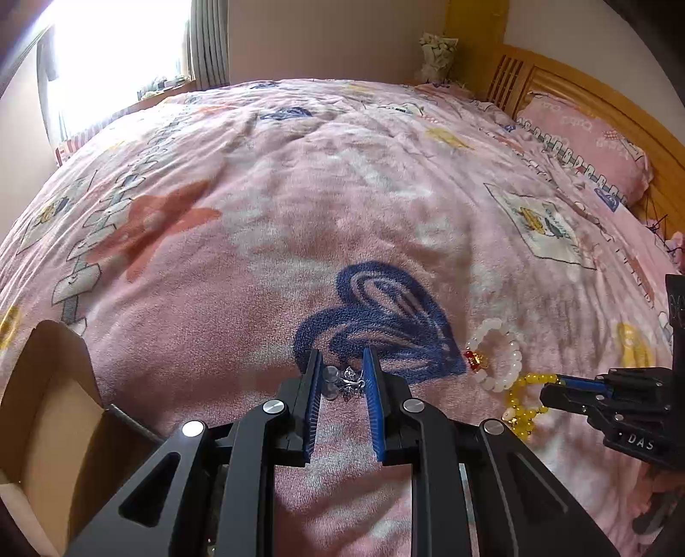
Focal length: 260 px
From the viewpoint of this photo, the spot at (x=430, y=461) is 5.5 centimeters away.
Along the camera's viewing axis, the spot at (x=383, y=501) is 11.8 centimeters out.
In this photo, of the spot at (x=507, y=205) and the spot at (x=334, y=508), the one closer to the camera is the spot at (x=334, y=508).
Looking at the spot at (x=328, y=514) and the spot at (x=318, y=307), the one further back is the spot at (x=318, y=307).
